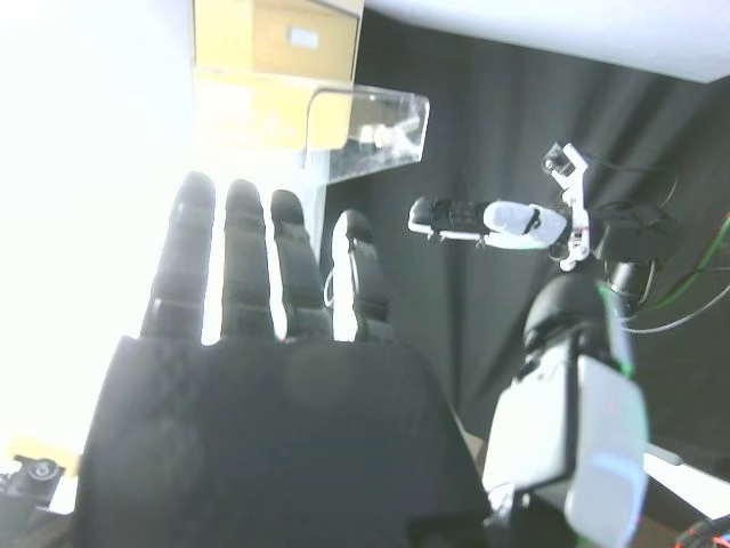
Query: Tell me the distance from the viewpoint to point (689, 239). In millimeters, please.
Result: 796 mm
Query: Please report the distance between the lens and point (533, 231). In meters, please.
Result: 0.452 m
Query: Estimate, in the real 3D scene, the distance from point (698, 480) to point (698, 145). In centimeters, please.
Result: 64.1 cm
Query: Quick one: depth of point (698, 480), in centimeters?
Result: 44.6 cm
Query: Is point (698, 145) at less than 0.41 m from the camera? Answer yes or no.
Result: No
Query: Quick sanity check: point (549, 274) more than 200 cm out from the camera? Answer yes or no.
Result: No
